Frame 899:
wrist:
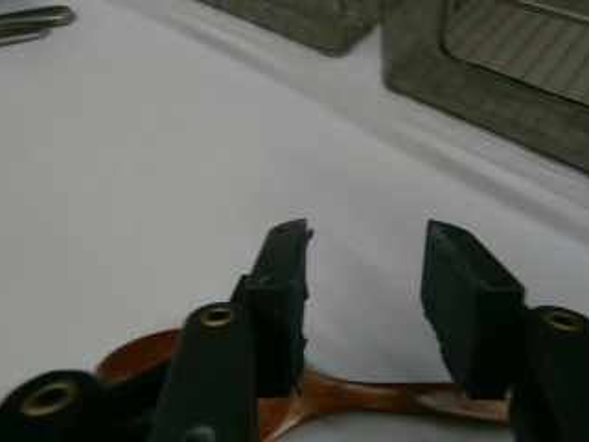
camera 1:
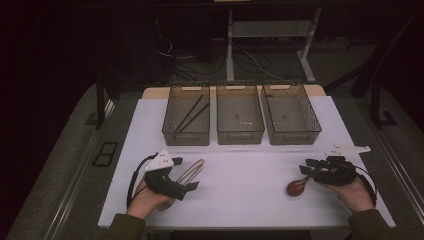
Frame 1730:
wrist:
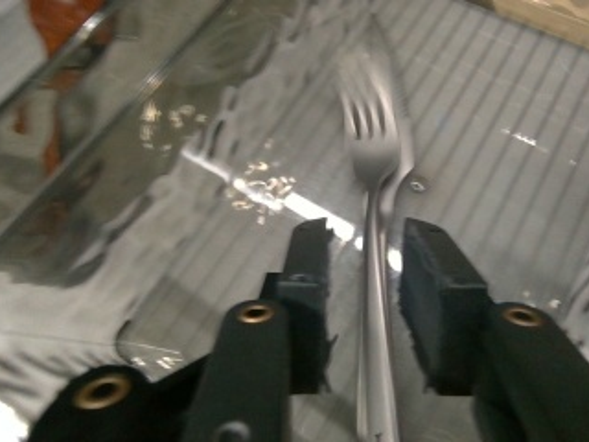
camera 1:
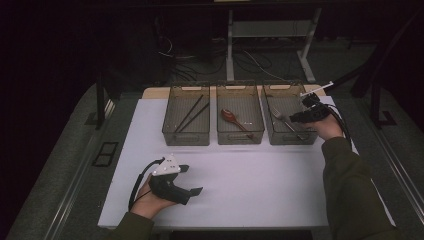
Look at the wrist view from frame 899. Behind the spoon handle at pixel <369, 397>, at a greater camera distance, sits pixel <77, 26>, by 16.8 centimeters.
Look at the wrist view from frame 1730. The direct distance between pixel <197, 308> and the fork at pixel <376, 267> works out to 7.6 centimeters.
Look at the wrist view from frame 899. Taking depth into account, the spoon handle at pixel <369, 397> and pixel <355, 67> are 16.8 centimeters apart.
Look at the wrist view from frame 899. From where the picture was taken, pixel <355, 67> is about 21.7 centimeters away.
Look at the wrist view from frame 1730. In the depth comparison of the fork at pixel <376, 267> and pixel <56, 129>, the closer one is the fork at pixel <376, 267>.
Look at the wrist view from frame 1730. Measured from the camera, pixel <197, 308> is 17.1 centimeters away.
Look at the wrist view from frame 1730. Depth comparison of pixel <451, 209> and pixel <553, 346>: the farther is pixel <451, 209>.
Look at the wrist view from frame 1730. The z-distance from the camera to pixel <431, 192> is 17.8 centimeters.
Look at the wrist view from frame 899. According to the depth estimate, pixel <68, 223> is 19.5 centimeters from the camera.
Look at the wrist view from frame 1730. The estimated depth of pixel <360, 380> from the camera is 15.0 centimeters.
